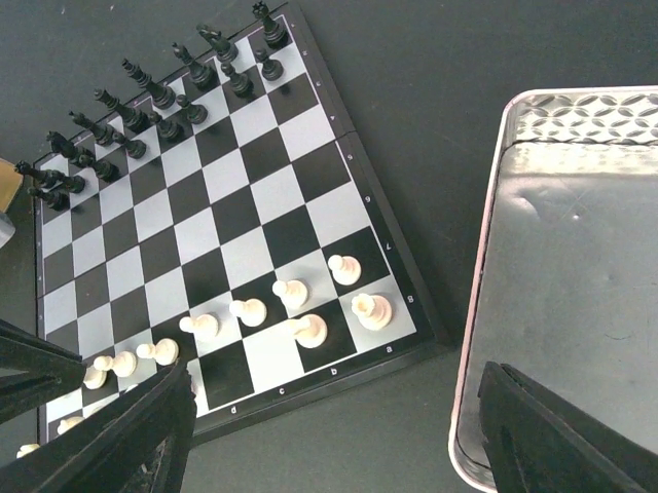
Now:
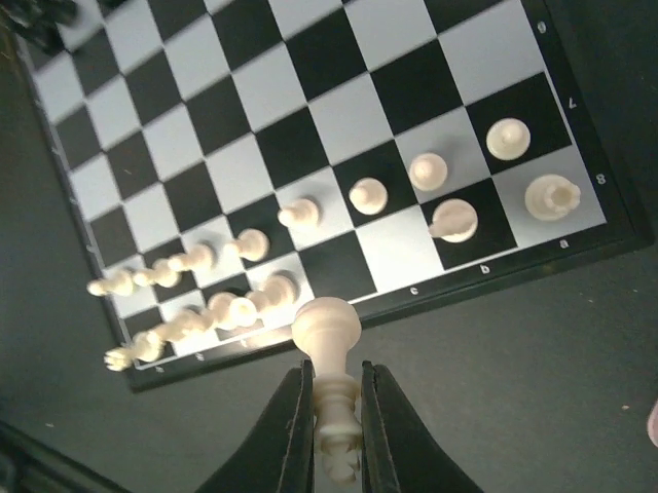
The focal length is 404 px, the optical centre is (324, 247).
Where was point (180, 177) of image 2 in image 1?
[124, 298]
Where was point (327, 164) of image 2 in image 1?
[228, 289]
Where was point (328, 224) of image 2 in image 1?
[223, 335]
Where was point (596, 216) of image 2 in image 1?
[410, 327]
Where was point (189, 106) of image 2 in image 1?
[141, 246]
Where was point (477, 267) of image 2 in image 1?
[328, 369]
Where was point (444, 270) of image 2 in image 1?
[304, 373]
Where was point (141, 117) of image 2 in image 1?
[107, 254]
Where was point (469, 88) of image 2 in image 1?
[324, 236]
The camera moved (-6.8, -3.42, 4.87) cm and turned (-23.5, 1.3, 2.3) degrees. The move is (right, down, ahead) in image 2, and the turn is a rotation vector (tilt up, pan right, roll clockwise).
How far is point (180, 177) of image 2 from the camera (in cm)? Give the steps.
Same point in image 1: (124, 298)
Lens distortion: small
With the camera's turn undone = (124, 298) rotated by (23.5, -1.3, -2.3) degrees = (105, 137)
Parallax in x = 105 - 180 = -75 px
Pixels from centre = 105 - 324 = -219 px
Depth = (focal length * move right - pixels from centre * move ahead) / parallax = (404 * (-6.8) - (-219) * 4.87) / (-75) = (-2747.2 - (-1066.53)) / (-75) = -1680.67 / (-75) = 22.4 cm
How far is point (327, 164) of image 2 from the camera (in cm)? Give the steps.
Same point in image 1: (228, 289)
Lens distortion: small
With the camera's turn undone = (228, 289) rotated by (23.5, -1.3, -2.3) degrees = (212, 123)
Parallax in x = 212 - 327 = -115 px
Pixels from centre = 212 - 324 = -112 px
Depth = (focal length * move right - pixels from centre * move ahead) / parallax = (404 * (-6.8) - (-112) * 4.87) / (-115) = (-2747.2 - (-545.44)) / (-115) = -2201.76 / (-115) = 19.1 cm
